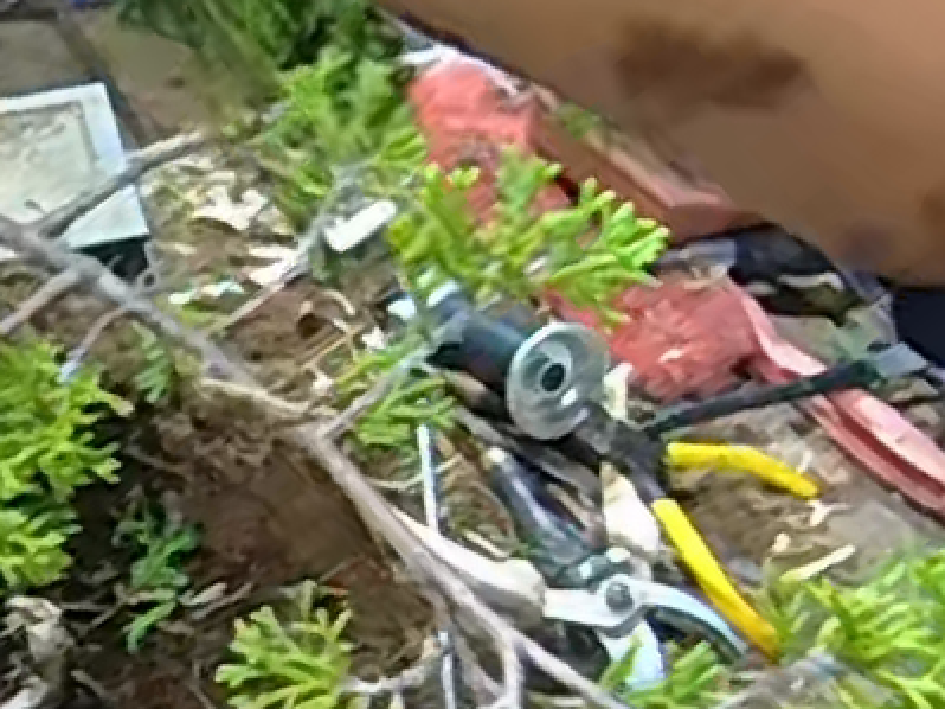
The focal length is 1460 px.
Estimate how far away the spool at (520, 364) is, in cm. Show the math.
Opposite edges: (429, 349), (606, 398)
Actual size ≈ 8.1 cm
Apparent size = √((606 - 429)² + (398 - 349)²) = 184 px
Depth = focal length · actual size / apparent size = 1460 · 8.1 / 184 = 64.3 cm
